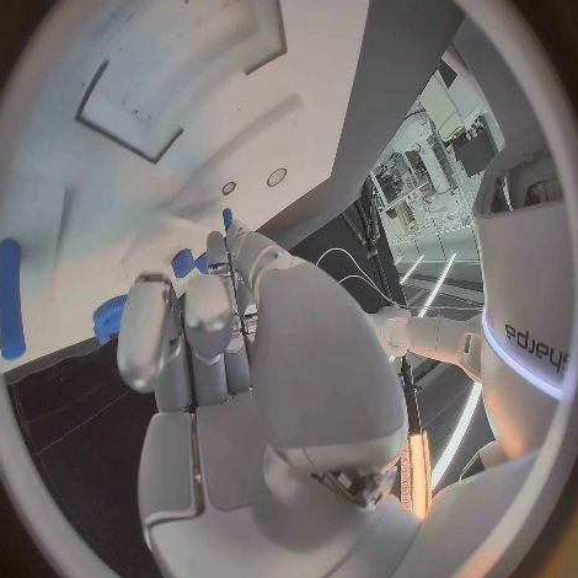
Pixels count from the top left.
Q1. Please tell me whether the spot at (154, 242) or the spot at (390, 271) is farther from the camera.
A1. spot at (390, 271)

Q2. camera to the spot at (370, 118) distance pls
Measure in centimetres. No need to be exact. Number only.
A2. 14

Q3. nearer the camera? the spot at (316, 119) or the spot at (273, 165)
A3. spot at (316, 119)

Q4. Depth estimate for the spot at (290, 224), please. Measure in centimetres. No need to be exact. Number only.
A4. 34

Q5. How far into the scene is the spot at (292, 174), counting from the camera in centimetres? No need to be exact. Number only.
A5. 16

